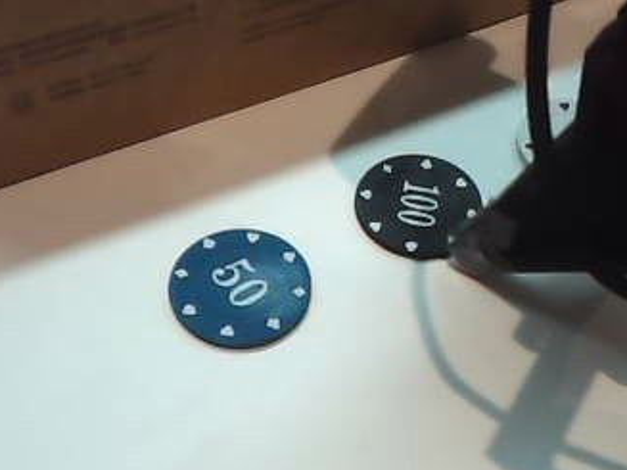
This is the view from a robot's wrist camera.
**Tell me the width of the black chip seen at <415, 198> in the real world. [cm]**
around 3.3 cm

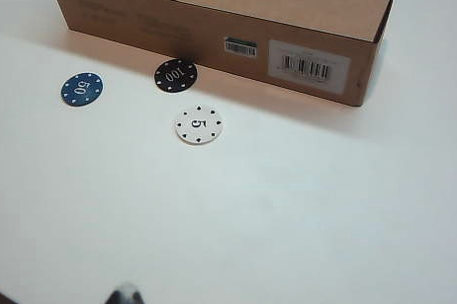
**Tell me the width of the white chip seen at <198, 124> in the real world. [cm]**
around 3.7 cm

